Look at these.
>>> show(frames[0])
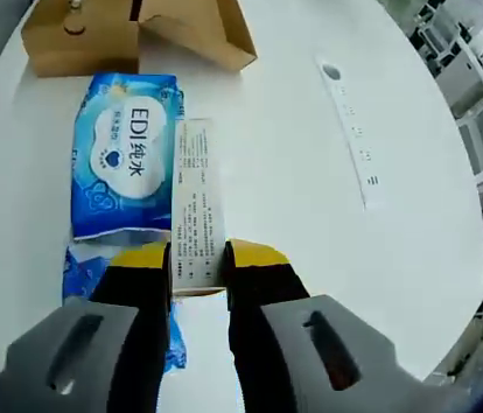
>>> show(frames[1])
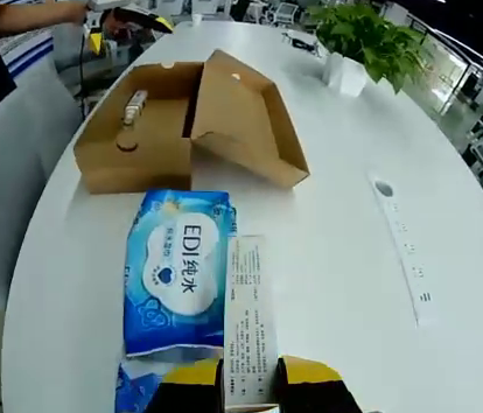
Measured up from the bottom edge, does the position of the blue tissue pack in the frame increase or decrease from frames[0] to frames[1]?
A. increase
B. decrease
B
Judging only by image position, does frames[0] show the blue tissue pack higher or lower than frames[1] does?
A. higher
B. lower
A
